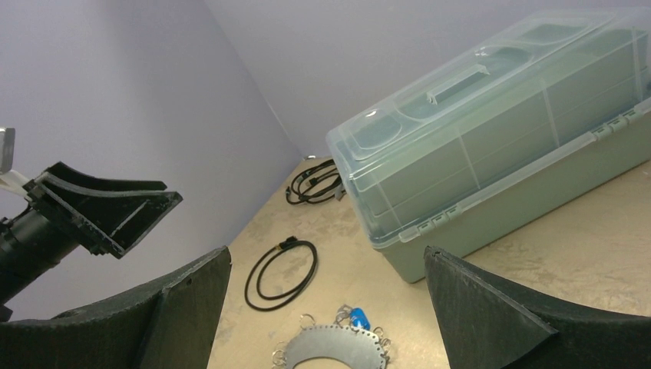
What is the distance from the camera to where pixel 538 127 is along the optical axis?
0.400 meters

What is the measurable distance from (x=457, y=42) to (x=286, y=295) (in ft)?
1.892

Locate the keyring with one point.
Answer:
[330, 350]

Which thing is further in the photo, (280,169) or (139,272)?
(280,169)

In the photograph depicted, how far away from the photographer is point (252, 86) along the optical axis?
998mm

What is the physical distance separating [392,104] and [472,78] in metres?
0.115

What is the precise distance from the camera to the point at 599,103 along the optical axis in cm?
39.9

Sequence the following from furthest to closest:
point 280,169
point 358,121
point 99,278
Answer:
point 280,169 > point 99,278 > point 358,121

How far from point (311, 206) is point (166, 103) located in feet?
1.424

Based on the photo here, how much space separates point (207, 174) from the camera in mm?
881

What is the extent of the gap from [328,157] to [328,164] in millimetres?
74

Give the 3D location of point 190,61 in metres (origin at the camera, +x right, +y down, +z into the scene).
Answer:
(-0.367, -0.331, 0.857)

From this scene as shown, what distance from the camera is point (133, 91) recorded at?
0.757m

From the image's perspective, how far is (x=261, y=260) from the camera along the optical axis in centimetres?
74.6

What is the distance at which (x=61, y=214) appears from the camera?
29.2cm

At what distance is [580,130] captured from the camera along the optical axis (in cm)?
41.0

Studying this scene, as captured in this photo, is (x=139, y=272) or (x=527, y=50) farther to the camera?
(x=139, y=272)

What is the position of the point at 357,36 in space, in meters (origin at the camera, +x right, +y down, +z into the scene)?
(0.056, -0.334, 0.729)
